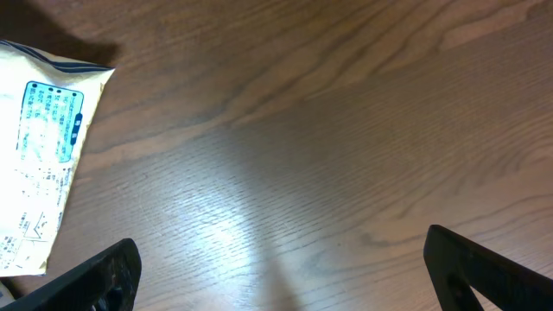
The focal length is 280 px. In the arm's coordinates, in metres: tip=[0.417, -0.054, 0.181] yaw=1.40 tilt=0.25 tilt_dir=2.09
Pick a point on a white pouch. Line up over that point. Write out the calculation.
White pouch: pixel (50, 83)
Going straight down, the gripper lands at: (238, 139)
Offset right in the image ≈ -0.132 m
Offset up in the image ≈ 0.055 m
Image right, in the arm's axes = (cos(yaw), sin(yaw)) = (cos(1.40), sin(1.40)) = (0.170, 0.985)
Image up, in the arm's axes = (-sin(yaw), cos(yaw)) = (-0.985, 0.170)
Move = offset right × image right + offset up × image up = -0.132 × (0.170, 0.985) + 0.055 × (-0.985, 0.170) = (-0.077, -0.121) m
New position = tip + move = (0.417, -0.054) + (-0.077, -0.121) = (0.340, -0.175) m
Length of the move = √((-0.077)² + (-0.121)²) = 0.143 m
Lined up before moving (within 0.02 m)? 0.143 ≥ 0.02, so no
